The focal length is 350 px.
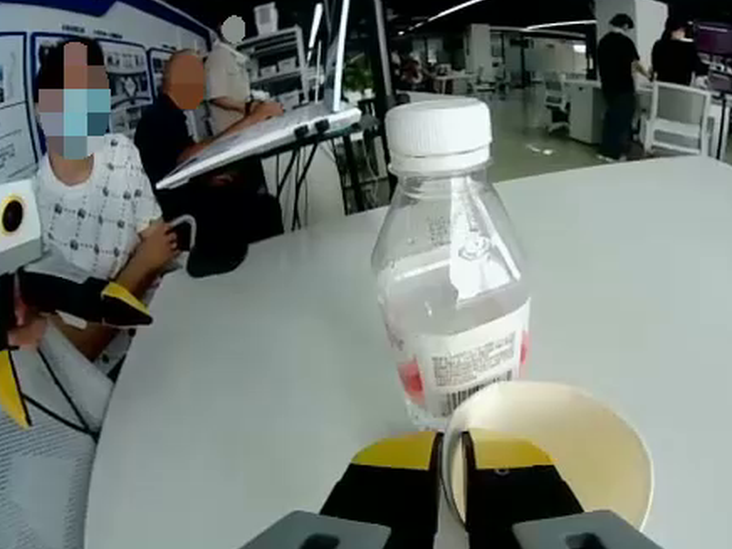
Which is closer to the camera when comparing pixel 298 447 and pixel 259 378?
pixel 298 447

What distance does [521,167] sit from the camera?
2675 millimetres

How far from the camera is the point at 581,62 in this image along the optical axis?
3472 mm

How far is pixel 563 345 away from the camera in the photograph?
0.22 m

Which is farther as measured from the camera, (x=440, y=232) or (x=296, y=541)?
(x=440, y=232)

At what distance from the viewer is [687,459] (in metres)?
0.12

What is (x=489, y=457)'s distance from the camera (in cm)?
8.8

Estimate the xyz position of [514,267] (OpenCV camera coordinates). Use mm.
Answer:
(49, -2, 110)

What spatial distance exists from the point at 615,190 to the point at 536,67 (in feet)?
15.69

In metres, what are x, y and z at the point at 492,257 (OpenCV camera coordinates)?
(0.039, -0.005, 0.105)

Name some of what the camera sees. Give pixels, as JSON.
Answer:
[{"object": "clear bottle", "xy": [449, 279]}, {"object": "cream paper cup", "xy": [566, 447]}]

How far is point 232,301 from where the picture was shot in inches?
14.69

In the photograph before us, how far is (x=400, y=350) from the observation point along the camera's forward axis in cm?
12.5

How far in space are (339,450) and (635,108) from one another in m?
3.36

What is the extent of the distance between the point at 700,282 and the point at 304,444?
14.57 inches

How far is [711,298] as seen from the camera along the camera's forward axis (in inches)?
8.06

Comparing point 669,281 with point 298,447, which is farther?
point 669,281

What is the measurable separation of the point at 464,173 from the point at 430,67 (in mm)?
5465
